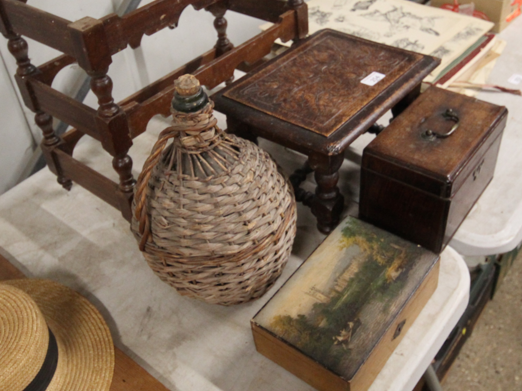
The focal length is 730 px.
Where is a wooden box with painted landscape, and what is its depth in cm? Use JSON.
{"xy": [346, 309], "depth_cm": 101.0}
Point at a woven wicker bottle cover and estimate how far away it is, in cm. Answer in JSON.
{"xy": [212, 206], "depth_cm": 97.1}
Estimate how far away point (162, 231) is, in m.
0.994
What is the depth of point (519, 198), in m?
1.236
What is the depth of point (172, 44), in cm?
166.2
